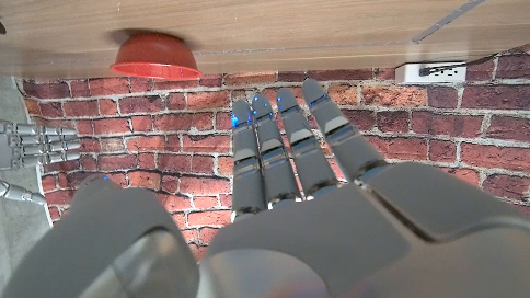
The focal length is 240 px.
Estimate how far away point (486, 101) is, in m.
0.641
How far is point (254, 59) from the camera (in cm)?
59.5
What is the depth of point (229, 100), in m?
0.798
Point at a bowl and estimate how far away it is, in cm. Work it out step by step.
Pixel: (156, 55)
Opposite edges: (119, 51), (194, 58)
Apparent size = √((194 - 119)² + (58 - 51)²) = 75 px
Physical size ≈ 12.2 cm
Depth = focal length × physical size / apparent size = 240 × 12.2 / 75 = 39.0 cm
